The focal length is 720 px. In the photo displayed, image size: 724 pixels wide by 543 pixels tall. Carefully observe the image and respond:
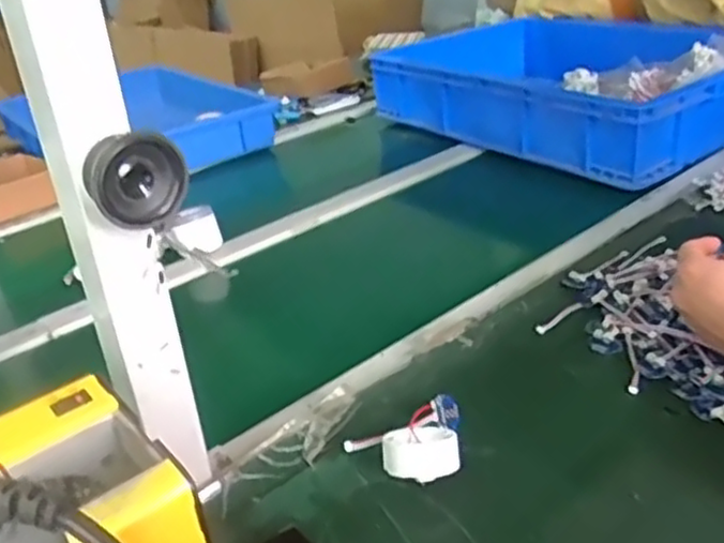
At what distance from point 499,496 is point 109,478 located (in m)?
0.268

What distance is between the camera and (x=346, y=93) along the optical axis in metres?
1.495

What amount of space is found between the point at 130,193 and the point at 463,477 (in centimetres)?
30.9

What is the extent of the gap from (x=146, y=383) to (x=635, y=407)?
383 mm

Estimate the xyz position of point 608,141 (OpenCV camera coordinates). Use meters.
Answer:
(0.324, -0.170, 0.946)

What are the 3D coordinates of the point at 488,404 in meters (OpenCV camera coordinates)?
(0.105, 0.110, 0.594)

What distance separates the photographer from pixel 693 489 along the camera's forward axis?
1.658 ft

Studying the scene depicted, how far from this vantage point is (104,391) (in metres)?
0.410

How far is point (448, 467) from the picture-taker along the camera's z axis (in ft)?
1.686

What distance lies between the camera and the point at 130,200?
398 mm

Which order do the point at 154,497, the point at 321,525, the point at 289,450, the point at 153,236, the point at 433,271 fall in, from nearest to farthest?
the point at 154,497, the point at 153,236, the point at 321,525, the point at 289,450, the point at 433,271

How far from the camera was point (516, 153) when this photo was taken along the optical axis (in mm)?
1073

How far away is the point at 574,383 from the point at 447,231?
733 mm

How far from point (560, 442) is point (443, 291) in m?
0.841

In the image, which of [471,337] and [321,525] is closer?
[321,525]

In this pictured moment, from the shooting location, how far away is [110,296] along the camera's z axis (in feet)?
1.442

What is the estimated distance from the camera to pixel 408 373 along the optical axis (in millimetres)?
624

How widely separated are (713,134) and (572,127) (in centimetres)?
20.4

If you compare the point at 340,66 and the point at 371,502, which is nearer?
the point at 371,502

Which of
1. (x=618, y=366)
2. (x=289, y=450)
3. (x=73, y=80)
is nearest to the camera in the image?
(x=73, y=80)

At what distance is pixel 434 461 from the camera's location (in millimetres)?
513

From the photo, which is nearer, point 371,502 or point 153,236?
point 153,236

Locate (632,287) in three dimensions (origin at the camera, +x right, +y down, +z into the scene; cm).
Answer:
(26.1, 1.6, 69.4)
